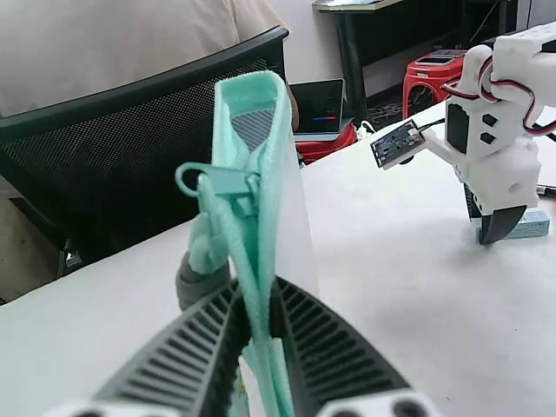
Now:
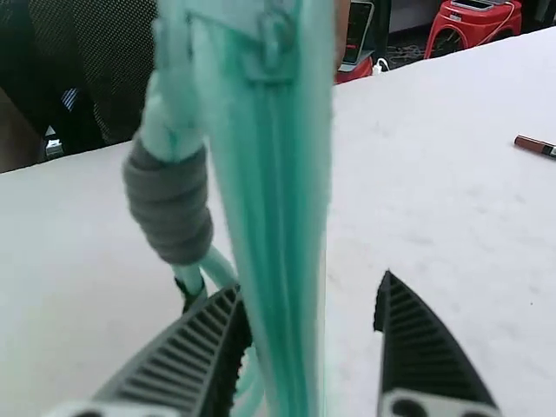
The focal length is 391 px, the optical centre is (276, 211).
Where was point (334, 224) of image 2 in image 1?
[327, 260]
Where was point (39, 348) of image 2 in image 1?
out of view
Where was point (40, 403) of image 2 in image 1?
out of view
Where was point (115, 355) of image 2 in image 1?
out of view
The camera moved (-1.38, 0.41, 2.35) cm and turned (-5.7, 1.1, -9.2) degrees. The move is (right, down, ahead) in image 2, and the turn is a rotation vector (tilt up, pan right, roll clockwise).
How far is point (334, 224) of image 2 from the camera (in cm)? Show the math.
Same point in image 1: (327, 260)
Lens distortion: small
Without the rotation = (327, 260) rotated by (5.7, -1.1, 9.2) degrees = (314, 228)
Disparity in x = 314 - 334 = -20 px
Pixels from centre = 314 - 276 = 38 px
Depth = (focal length · move right - pixels from centre · move ahead) / disparity = (391 · (-1.38) - 38 · 2.35) / (-20) = (-539.58 - 89.3) / (-20) = -628.88 / (-20) = 31.4 cm
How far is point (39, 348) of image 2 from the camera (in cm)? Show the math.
Same point in image 1: out of view, so can't triangulate
Estimated depth ≈ 27.9 cm
